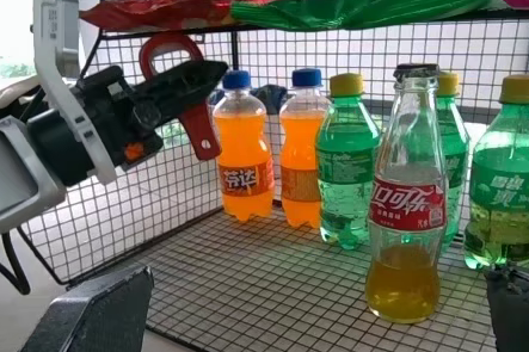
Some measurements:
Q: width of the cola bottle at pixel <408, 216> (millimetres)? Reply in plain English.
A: I'd put it at 45mm.
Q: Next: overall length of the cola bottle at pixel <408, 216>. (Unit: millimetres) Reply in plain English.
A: Roughly 170mm.
